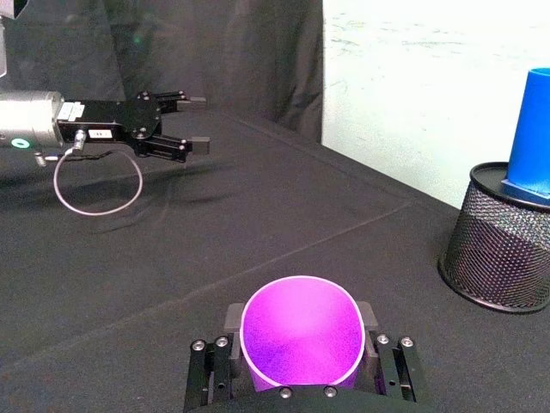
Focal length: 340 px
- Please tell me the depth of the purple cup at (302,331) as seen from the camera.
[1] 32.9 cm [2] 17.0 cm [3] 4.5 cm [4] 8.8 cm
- 2
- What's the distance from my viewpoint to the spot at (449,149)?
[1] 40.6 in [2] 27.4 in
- 2
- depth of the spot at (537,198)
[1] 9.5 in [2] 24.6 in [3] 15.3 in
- 1
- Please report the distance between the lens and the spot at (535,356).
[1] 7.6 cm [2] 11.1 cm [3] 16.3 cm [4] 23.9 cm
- 4
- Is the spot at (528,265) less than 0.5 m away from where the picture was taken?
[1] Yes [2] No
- 1
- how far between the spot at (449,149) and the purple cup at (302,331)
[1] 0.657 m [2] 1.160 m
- 1
